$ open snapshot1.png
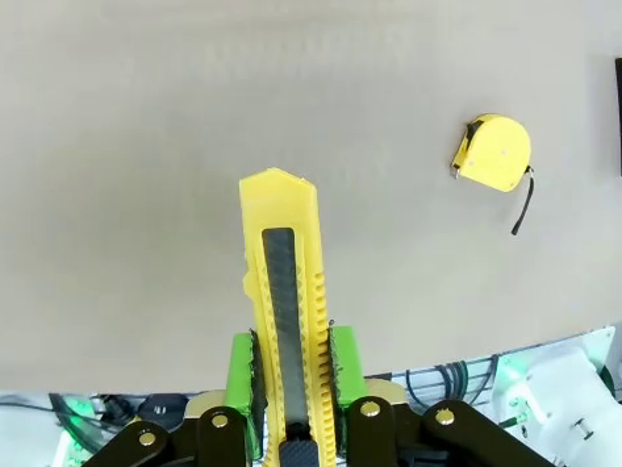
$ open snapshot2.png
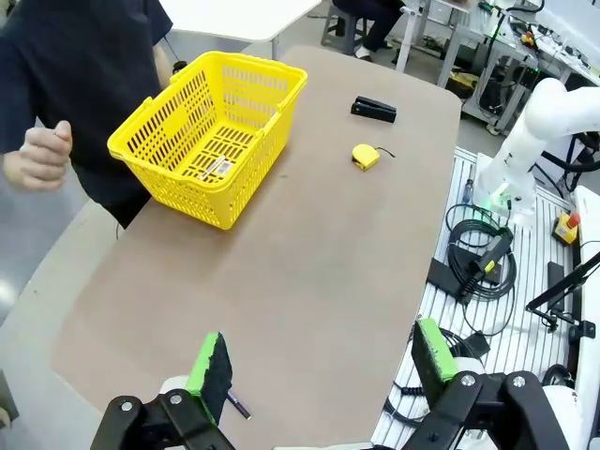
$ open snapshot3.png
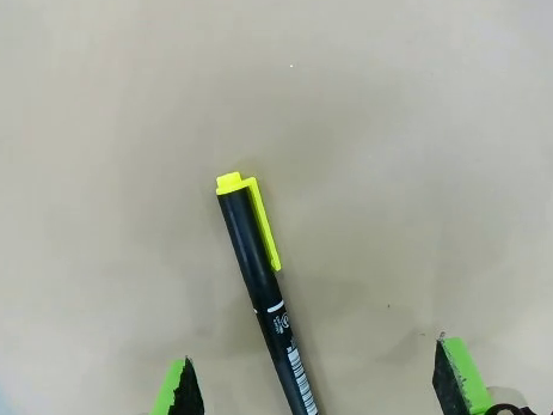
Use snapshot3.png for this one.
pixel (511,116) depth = 14cm
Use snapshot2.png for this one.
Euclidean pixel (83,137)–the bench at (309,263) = 54cm
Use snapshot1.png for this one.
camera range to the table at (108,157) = 35cm
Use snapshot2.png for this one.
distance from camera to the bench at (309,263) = 64cm
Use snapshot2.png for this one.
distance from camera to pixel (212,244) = 64cm
